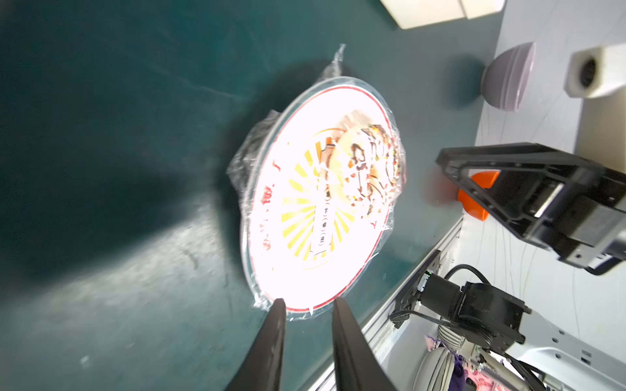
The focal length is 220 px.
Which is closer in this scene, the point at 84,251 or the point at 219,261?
the point at 84,251

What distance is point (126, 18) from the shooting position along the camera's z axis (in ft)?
0.270

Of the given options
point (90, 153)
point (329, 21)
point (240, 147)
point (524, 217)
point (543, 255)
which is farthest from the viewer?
point (543, 255)

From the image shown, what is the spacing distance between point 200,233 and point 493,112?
676mm

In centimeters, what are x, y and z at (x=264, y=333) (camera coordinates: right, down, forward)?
(-1.6, 4.6, 7.5)

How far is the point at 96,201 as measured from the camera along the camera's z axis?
8.8 centimetres

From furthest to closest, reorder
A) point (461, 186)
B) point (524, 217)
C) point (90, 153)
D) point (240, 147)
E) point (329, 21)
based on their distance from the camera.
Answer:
point (461, 186), point (524, 217), point (329, 21), point (240, 147), point (90, 153)

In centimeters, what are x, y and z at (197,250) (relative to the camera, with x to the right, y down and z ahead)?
(-6.3, 3.1, 12.1)

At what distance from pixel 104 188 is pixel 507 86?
1.917 feet

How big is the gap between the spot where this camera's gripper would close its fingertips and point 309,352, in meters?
0.168

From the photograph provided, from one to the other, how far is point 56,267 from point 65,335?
29 mm

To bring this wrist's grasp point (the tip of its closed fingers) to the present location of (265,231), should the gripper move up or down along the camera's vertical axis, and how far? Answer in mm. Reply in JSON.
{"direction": "up", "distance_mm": 27}

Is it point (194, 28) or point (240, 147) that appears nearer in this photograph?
point (194, 28)

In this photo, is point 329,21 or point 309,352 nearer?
point 329,21

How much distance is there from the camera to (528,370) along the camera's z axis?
327mm

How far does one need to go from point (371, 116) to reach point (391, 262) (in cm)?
22.3

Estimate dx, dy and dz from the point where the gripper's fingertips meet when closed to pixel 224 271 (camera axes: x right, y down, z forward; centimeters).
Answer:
(-5.3, -0.4, 4.1)

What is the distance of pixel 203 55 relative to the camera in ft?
0.335

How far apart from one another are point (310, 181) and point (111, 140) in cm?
10.6

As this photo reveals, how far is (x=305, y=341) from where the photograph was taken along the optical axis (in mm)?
215

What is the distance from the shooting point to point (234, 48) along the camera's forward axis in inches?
4.35

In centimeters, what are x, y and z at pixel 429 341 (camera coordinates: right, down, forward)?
(36.0, 42.9, 66.4)

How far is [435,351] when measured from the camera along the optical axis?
0.650 meters

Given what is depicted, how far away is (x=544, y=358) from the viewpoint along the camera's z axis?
0.312m

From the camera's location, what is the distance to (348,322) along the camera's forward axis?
0.258 ft

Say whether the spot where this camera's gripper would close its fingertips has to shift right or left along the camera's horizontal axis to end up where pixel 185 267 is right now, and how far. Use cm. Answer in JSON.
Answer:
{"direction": "left", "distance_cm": 6.8}

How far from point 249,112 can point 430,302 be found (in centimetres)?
46.5
